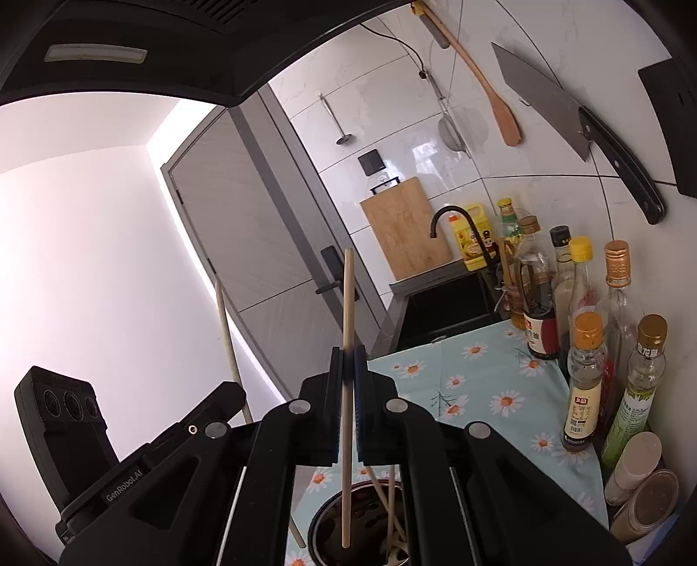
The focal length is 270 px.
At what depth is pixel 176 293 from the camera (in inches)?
51.58

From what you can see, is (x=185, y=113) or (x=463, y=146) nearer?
(x=463, y=146)

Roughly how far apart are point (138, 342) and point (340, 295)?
3.526 ft

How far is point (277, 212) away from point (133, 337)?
3.224 ft

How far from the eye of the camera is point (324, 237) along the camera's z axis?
118.5 centimetres

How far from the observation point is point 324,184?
1080 millimetres

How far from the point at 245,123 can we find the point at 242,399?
4.445 feet

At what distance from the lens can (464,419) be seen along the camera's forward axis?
14.98 inches

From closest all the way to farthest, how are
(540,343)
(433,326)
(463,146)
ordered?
(540,343) → (463,146) → (433,326)

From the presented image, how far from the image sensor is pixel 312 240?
1.208 metres

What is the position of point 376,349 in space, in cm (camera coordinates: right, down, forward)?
(9.1, 17.8, 77.4)

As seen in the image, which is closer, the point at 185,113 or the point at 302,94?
the point at 302,94

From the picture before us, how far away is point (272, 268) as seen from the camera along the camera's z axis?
134.0cm

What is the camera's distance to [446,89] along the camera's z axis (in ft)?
2.042

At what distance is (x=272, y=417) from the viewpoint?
7.1cm

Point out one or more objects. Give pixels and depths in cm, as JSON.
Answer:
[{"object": "perforated metal holder", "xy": [365, 513], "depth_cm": 19.4}]

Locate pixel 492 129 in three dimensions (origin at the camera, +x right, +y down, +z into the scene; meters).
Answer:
(0.333, -0.362, 0.458)

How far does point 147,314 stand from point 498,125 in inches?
62.83
